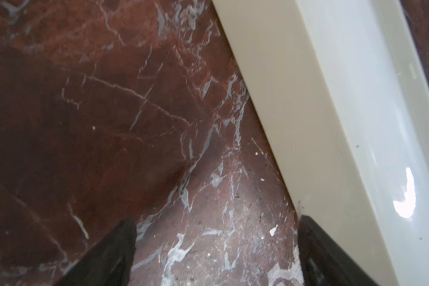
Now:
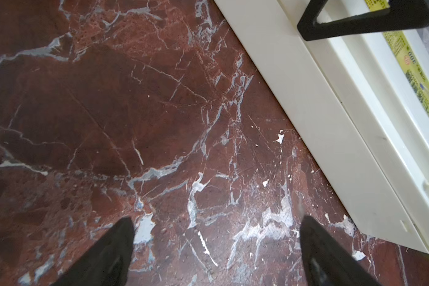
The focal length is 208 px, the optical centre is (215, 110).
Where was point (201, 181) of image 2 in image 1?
[181, 246]
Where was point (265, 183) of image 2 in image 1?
[272, 232]
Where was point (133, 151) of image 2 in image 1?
[70, 220]
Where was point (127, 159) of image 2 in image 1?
[61, 234]
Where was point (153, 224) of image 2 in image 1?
out of view
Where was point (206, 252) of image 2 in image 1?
out of view
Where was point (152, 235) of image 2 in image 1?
out of view
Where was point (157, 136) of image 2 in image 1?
[111, 190]
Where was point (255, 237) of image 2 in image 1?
out of view
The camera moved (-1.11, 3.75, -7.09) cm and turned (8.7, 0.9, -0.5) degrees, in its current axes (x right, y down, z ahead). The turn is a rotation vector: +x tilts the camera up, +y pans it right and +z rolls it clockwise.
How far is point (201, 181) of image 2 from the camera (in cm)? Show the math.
Same point in image 1: (181, 246)
Lens distortion: small, but non-square pixels can throw off triangulation
Depth by eye: about 18.6 cm
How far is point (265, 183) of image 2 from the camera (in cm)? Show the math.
Same point in image 1: (272, 232)
Lens distortion: small, but non-square pixels can throw off triangulation
Depth by eye: about 21.1 cm
